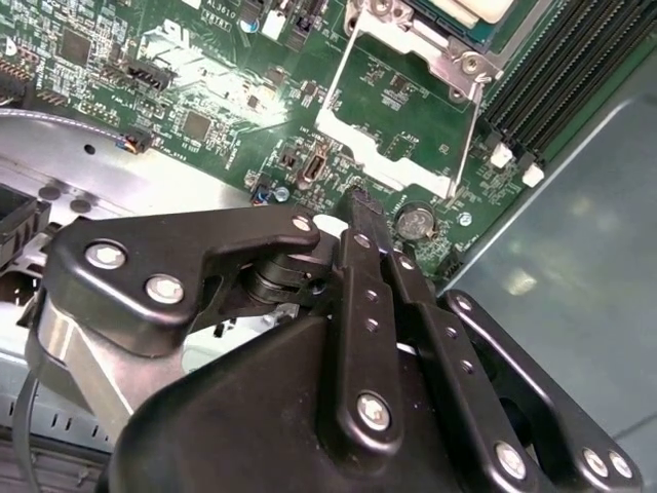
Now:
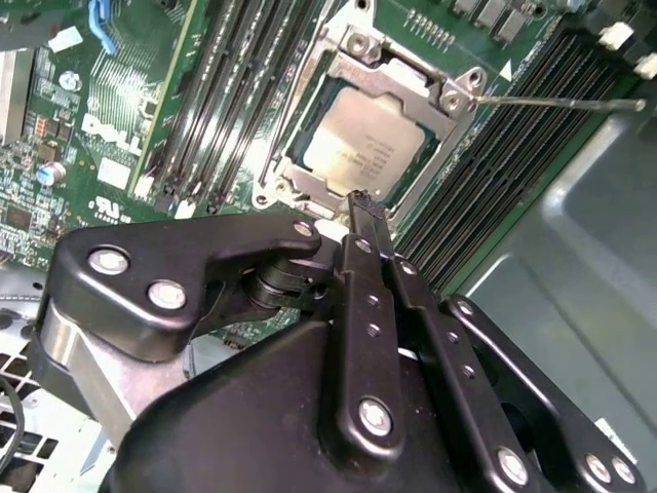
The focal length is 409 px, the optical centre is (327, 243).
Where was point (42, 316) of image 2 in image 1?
on the gripper
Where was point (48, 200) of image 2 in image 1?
[110, 24]
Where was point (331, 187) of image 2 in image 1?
[438, 3]
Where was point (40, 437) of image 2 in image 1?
hidden
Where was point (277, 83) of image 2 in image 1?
out of view
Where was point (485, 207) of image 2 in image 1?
[608, 40]
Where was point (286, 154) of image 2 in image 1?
out of view
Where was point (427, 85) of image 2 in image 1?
out of view
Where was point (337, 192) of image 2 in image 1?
[444, 11]
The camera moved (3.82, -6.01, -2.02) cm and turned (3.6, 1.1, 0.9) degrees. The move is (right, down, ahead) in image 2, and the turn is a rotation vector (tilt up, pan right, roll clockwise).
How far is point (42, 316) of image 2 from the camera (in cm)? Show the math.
Same point in image 1: it moves with the camera, so can't triangulate
Estimated depth ≈ 7.3 cm
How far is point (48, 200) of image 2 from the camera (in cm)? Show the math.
Same point in image 1: (110, 24)
Lens distortion: small
Without the rotation = (110, 24) rotated by (-3.6, -1.1, -0.9) degrees = (104, 57)
Parallax in y = 57 − 200 = -143 px
Pixels from centre = 57 − 243 = -186 px
Depth = (focal length × move down − pixels from centre × move ahead) / parallax = (409 × (-6.01) − (-186) × (-2.02)) / (-143) = (-2458.09 − 375.72) / (-143) = -2833.81 / (-143) = 19.8 cm
